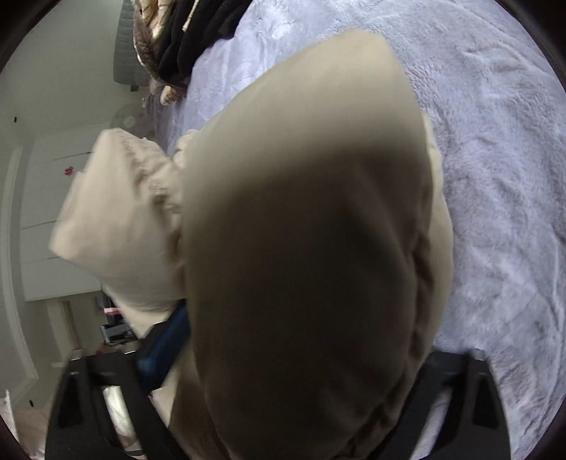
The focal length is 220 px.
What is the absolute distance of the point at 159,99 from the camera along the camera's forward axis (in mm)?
1113

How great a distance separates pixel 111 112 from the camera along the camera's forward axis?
146.2 cm

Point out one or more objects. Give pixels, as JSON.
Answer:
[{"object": "lilac plush bedspread", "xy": [495, 159]}]

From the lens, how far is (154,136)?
1955 mm

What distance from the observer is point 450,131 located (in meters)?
0.056

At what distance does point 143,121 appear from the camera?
1.729m

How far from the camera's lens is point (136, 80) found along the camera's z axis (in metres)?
1.184
